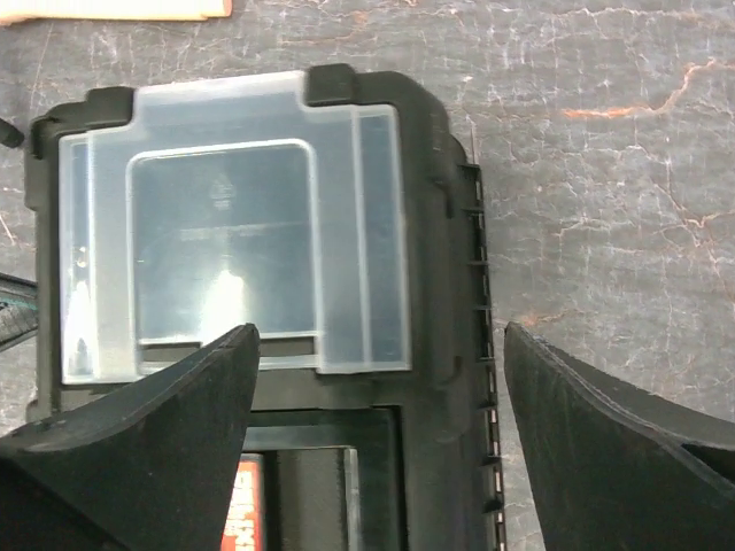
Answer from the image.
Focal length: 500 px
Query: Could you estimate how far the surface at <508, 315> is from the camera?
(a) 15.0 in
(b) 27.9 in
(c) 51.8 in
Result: a
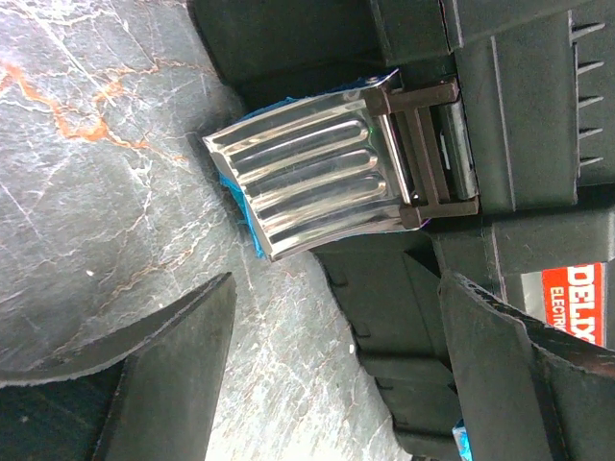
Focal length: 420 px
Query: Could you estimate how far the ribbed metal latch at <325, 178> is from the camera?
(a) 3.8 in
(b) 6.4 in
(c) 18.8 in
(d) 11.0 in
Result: b
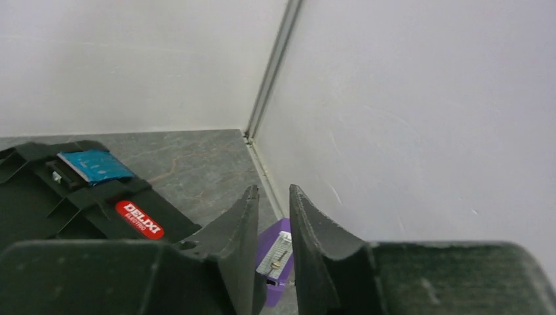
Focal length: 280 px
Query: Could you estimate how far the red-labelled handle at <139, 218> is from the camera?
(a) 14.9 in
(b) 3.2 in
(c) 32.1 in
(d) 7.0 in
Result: a
